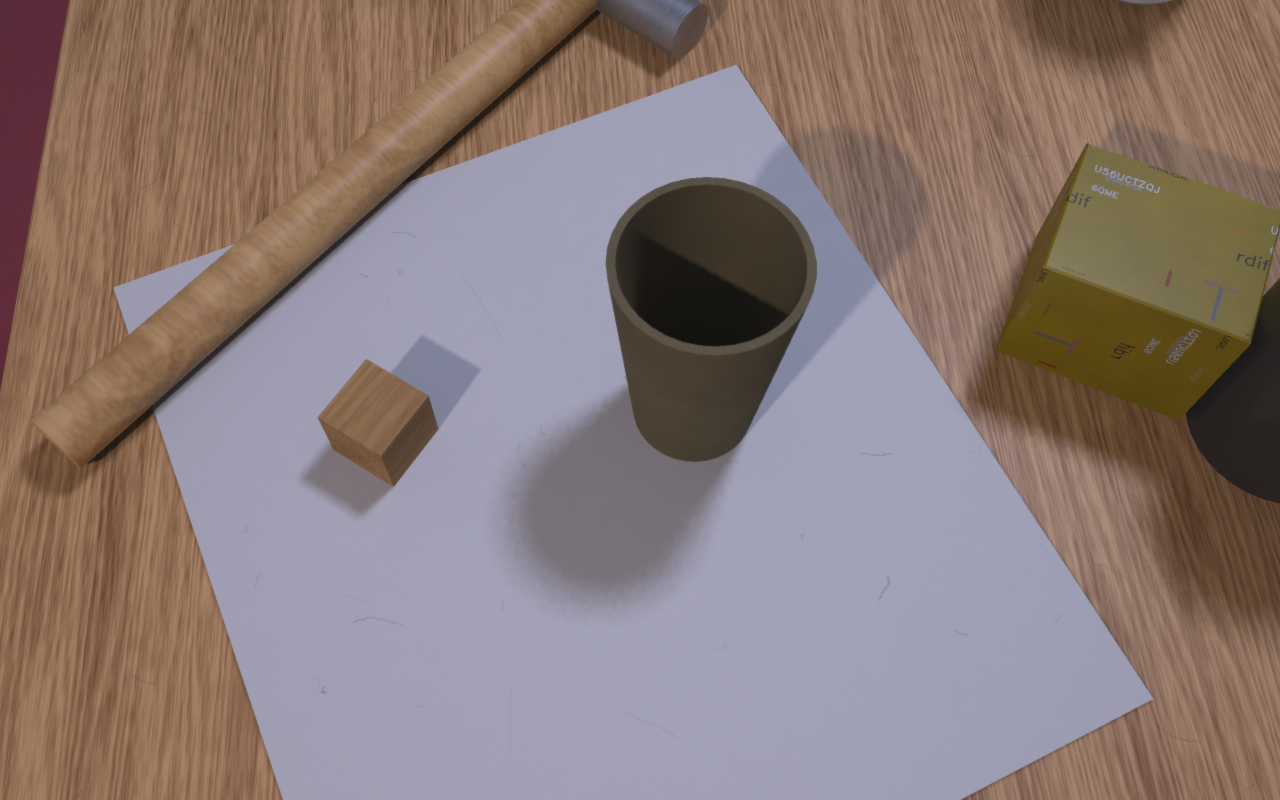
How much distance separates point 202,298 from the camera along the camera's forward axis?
461mm

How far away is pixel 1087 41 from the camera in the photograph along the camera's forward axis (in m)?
0.562

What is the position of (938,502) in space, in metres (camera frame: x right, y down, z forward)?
(0.111, 0.038, 0.455)

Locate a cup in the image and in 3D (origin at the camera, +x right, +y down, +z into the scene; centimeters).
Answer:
[705, 294], at (2.4, -3.8, 44.3)

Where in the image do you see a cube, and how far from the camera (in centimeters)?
(379,422), 43.4 centimeters

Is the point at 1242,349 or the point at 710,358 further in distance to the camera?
the point at 1242,349

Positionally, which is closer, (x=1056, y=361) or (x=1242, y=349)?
(x=1242, y=349)

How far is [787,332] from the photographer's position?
1.225 feet

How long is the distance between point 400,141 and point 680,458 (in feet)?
0.573

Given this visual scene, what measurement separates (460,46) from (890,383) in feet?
0.813

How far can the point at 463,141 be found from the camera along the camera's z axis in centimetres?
52.9

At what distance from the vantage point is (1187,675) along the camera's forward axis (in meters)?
0.429

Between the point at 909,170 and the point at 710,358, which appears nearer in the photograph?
the point at 710,358

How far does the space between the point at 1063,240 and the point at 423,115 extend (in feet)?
0.843

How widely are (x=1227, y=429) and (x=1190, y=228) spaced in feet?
0.246

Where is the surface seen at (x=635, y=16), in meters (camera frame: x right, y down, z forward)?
(-0.002, -0.169, 0.539)

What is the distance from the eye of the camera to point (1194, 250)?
1.429 feet

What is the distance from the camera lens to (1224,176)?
0.528m

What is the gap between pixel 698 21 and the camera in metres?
0.543
